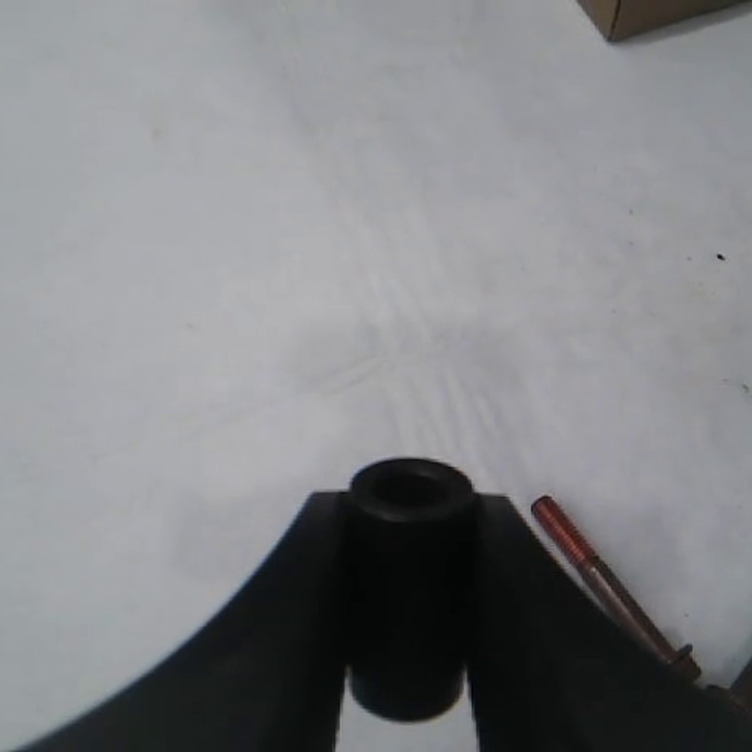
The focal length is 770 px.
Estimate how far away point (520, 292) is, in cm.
32.7
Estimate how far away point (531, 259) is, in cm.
33.5
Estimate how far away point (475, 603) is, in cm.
10.5
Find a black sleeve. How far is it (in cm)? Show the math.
Position in the image: (408, 627)
Opposite edges: (405, 721), (416, 460)
Size in the image = √((416 − 405)² + (721 − 460)²) = 261 px
Actual size ≈ 3.8 cm
Depth = focal length × actual size ÷ size in the image = 770 × 3.8 ÷ 261 = 11.2 cm
